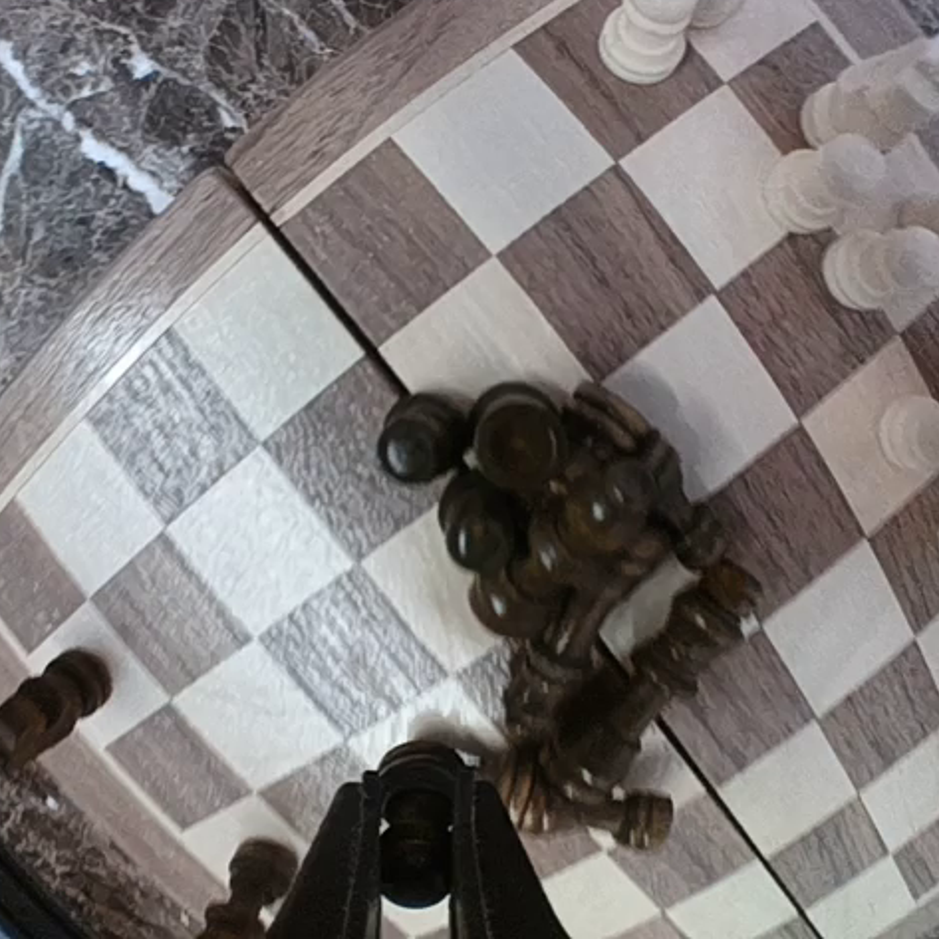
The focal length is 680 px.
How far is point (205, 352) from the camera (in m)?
0.131
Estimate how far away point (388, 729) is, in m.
0.141
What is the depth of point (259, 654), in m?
0.142
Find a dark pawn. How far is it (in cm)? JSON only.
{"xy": [423, 441], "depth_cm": 10.3}
